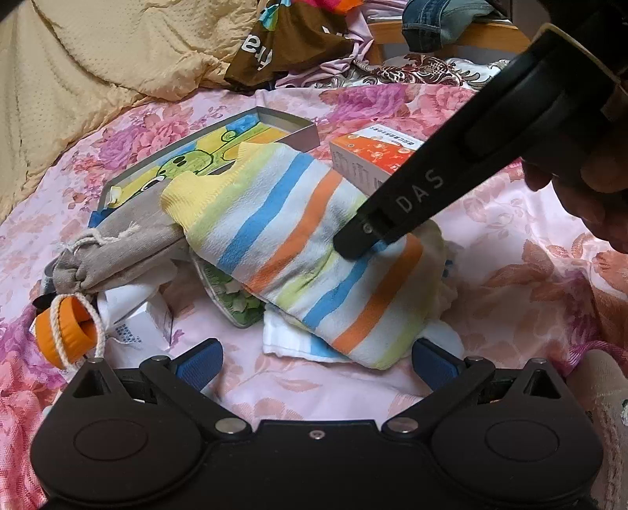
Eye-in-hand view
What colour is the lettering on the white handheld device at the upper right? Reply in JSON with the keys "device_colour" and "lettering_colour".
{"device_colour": "black, not white", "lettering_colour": "white"}
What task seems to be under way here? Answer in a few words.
Handling a striped cloth
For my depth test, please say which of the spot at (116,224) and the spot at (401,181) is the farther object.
spot at (116,224)
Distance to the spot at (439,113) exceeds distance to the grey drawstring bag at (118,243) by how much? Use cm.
18.3
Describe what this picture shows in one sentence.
A black gripper with blue-padded jaws faces a pile of items on a pink floral bedspread, including a striped cloth, a drawstring bag and some boxes, while a hand holds a black device over them.
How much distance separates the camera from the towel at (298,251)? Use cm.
15.6
